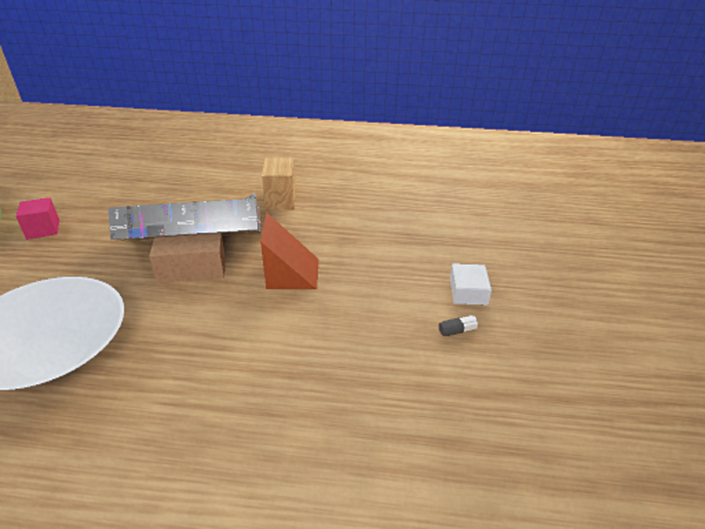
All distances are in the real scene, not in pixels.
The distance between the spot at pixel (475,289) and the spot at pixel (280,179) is 0.283 meters.
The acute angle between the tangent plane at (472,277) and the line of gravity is 90 deg.
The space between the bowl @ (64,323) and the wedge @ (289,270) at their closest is 0.136 meters.
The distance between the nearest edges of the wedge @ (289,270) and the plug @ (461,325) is 0.135 meters.
